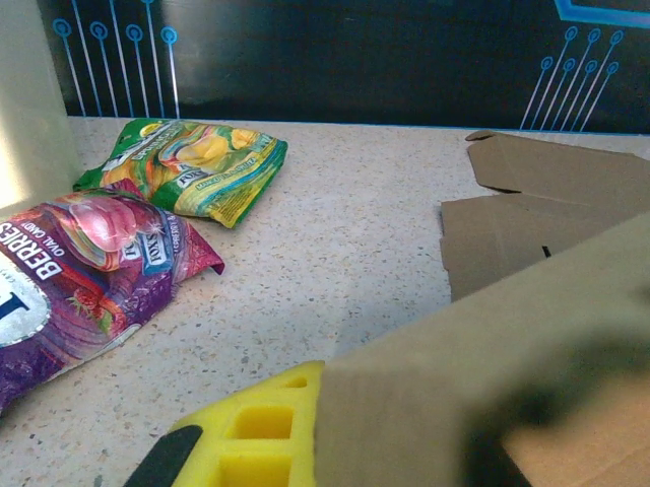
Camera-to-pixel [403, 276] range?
Around 29.6 cm.
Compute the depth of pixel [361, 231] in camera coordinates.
Around 33.4 cm.
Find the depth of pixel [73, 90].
Around 46.6 cm.
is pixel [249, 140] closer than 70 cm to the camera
Yes.
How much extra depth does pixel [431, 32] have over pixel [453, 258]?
Around 18.5 cm.
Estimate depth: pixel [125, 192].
Around 27.8 cm.
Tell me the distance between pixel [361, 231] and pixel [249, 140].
Around 13.5 cm.
